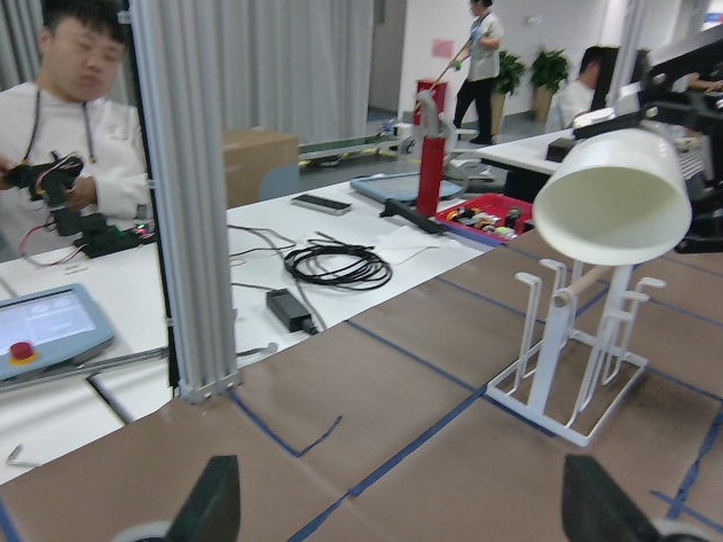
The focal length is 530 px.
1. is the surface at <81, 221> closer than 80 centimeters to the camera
No
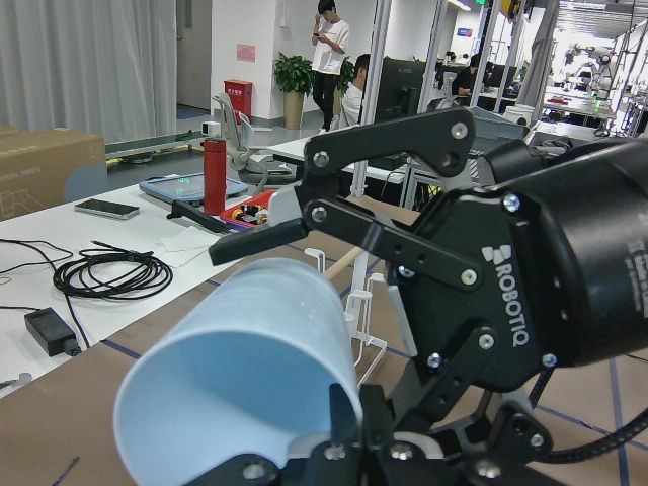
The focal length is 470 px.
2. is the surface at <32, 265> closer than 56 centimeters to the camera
No
